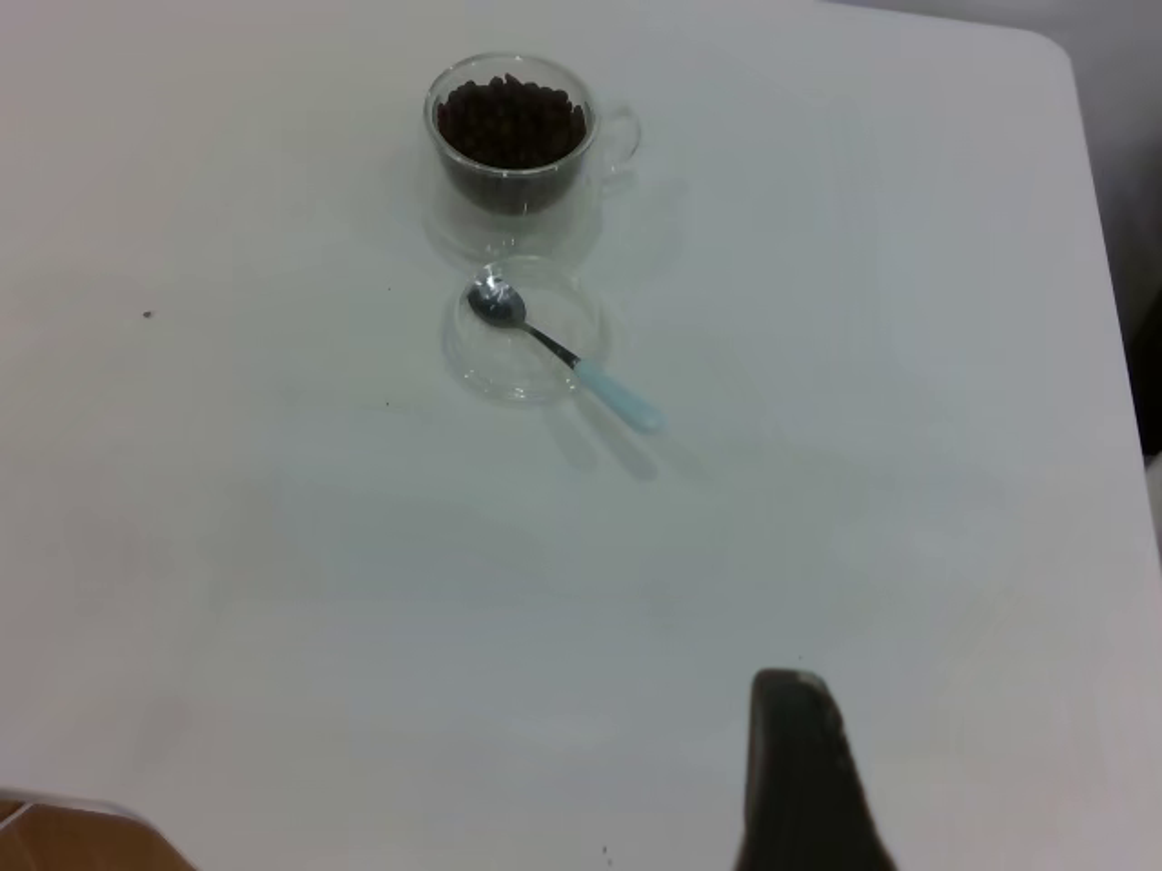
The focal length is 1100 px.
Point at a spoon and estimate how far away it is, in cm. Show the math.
Position in the image: (494, 298)
Edges: (472, 281), (649, 432)
Size in the image = sqrt((649 - 472)^2 + (432 - 281)^2) = 233 px
Actual size ≈ 12.6 cm
Distance from the camera = focal length * actual size / size in the image = 1100 * 12.6 / 233 = 59.5 cm
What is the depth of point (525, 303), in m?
0.58
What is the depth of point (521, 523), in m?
0.51
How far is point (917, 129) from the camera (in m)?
0.67
